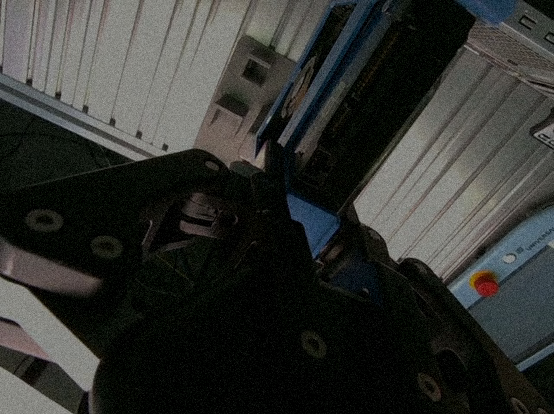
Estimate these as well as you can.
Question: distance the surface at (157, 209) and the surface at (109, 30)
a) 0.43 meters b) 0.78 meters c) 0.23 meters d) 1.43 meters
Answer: a

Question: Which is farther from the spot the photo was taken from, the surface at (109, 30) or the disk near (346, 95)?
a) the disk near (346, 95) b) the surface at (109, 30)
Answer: b

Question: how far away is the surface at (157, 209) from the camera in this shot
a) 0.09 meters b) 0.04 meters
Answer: a

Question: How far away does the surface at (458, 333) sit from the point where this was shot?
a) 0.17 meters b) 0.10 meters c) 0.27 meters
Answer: b

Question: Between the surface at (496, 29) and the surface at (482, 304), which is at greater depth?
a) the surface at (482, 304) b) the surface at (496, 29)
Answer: a

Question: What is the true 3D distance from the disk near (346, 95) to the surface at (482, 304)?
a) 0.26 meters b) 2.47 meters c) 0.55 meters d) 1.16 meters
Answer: c

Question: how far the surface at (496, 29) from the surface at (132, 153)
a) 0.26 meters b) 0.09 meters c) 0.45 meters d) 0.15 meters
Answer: c

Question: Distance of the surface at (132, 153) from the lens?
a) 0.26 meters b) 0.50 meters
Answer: b

